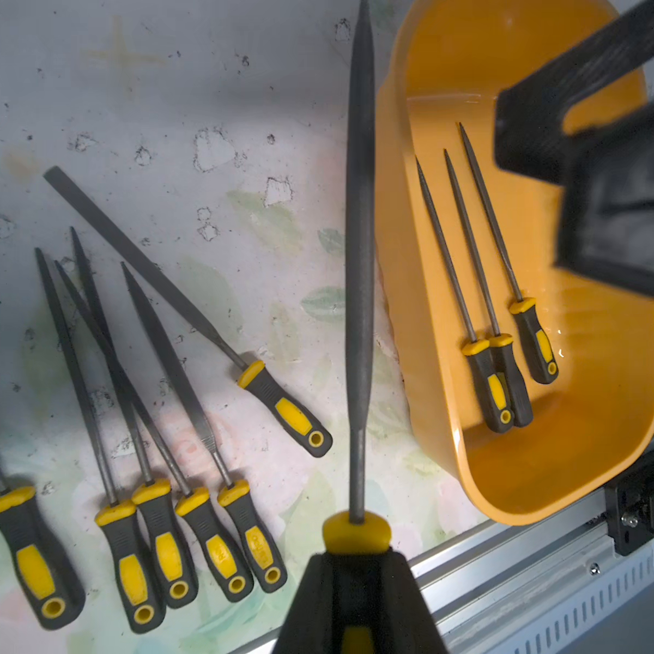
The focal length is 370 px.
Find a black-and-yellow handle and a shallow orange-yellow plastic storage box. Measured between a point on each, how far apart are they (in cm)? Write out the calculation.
Black-and-yellow handle: at (46, 573), depth ≈ 15.8 cm
Shallow orange-yellow plastic storage box: at (598, 344), depth ≈ 25.2 cm
Gap in the image plane ≈ 31.4 cm
Depth gap = 25.2 - 15.8 = 9.4 cm
Total distance = sqrt(gap in the image plane^2 + depth gap^2) = sqrt(31.4^2 + 9.4^2) = 32.8 cm
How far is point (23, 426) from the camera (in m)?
0.162
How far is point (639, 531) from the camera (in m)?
0.324
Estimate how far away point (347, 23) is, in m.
0.204
